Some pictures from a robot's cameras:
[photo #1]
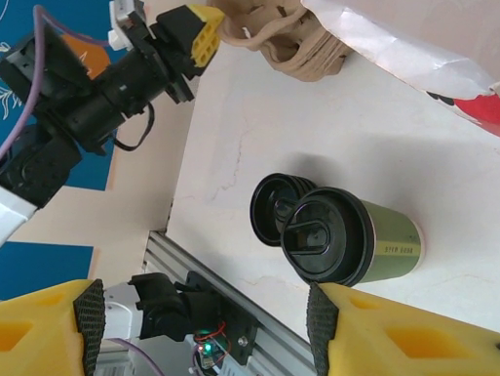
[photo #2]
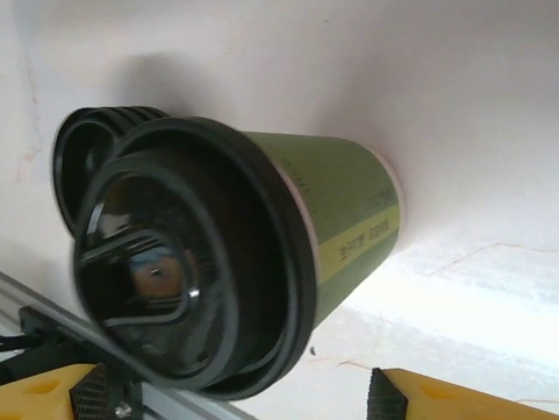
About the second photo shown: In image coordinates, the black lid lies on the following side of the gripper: left.
